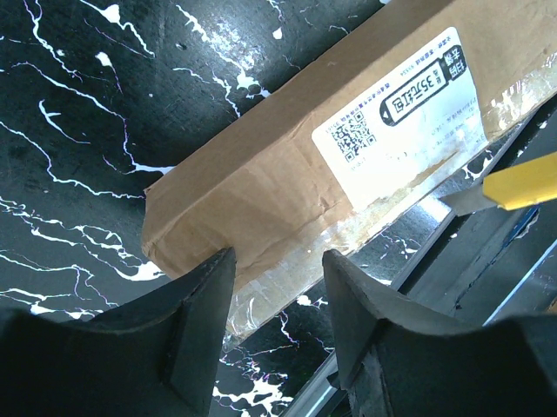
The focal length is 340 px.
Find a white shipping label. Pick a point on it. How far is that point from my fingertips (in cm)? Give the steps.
Where the fingertips would meet: at (275, 255), depth: about 14.9 cm
White shipping label: at (414, 122), depth: about 14.8 cm
Forward = object depth - fingertip depth = 14.8 - 14.9 = -0.1 cm
Right of the fingertips: about 6.1 cm
Down from the fingertips: about -5.9 cm
Distance = sqrt(forward^2 + right^2 + down^2) = sqrt((-0.1)^2 + 6.1^2 + (-5.9)^2) = 8.5 cm
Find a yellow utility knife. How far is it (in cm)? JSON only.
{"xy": [526, 184], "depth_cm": 14.2}
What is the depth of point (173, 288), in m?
0.094
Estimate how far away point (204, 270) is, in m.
0.112
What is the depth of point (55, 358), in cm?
4.1
